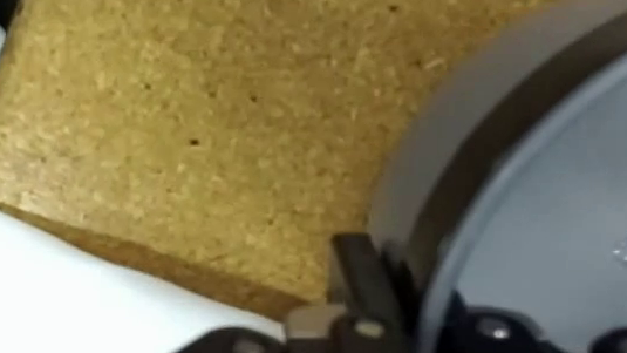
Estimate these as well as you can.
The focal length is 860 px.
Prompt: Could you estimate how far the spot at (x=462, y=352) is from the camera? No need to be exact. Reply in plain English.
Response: I'd say 0.13 m.

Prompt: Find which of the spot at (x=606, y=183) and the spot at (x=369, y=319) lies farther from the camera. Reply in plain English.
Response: I'd go with the spot at (x=606, y=183).

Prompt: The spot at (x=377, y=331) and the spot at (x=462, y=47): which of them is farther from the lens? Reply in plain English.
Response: The spot at (x=462, y=47) is farther.

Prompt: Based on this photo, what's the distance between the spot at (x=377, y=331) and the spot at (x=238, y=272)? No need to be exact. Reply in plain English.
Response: Roughly 0.09 m.

